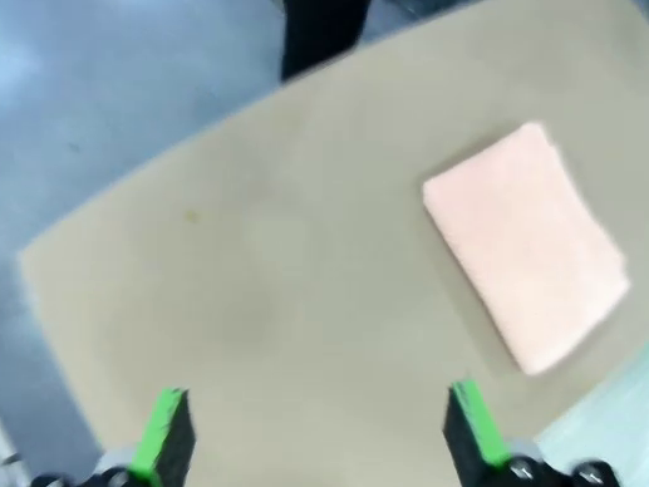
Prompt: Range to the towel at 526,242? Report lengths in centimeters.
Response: 53.5 centimeters from the camera.

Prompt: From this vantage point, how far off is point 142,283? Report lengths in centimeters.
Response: That's 55.6 centimeters.

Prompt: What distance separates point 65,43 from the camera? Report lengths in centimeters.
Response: Roughly 160.6 centimeters from the viewpoint.

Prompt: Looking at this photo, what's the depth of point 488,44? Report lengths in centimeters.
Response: Roughly 64.8 centimeters from the viewpoint.

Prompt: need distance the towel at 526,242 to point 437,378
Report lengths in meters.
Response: About 0.205 meters apart.

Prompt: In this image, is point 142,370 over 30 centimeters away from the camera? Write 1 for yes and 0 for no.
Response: 1

